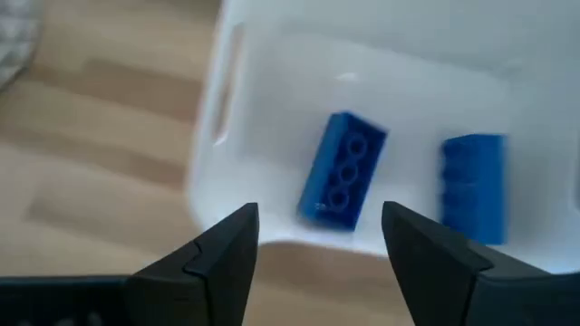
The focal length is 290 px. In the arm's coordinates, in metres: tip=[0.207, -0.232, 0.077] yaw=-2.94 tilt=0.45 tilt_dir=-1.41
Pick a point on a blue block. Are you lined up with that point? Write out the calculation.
Blue block: pixel (353, 139)
Going straight down, the gripper lands at: (310, 204)
Error right in the image ~ 0.025 m
Error up in the image ~ 0.040 m
Image right, in the arm's axes = (cos(yaw), sin(yaw)) = (cos(-2.94), sin(-2.94)) = (-0.980, -0.200)
Image up, in the arm's axes = (-sin(yaw), cos(yaw)) = (0.200, -0.980)
Move = error right * image right + error up * image up = 0.025 * (-0.980, -0.200) + 0.040 * (0.200, -0.980) = (-0.017, -0.044) m
New position = tip + move = (0.207, -0.232) + (-0.017, -0.044) = (0.190, -0.276) m
Length of the move = sqrt((-0.017)**2 + (-0.044)**2) = 0.047 m
Lined up (within 0.02 m)? 0.047 >= 0.02, so no
